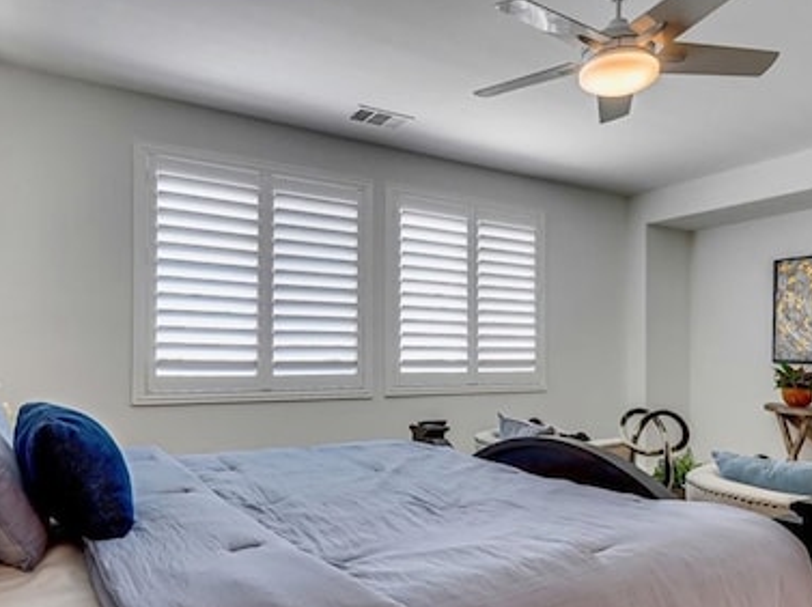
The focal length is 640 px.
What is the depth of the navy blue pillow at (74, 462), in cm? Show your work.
Edges: (71, 408), (71, 540)
Actual size ≈ 29.2 cm
Size in the image = 540 − 408 = 132 px
Depth = focal length × actual size ÷ size in the image = 640 × 29.2 ÷ 132 = 141.6 cm
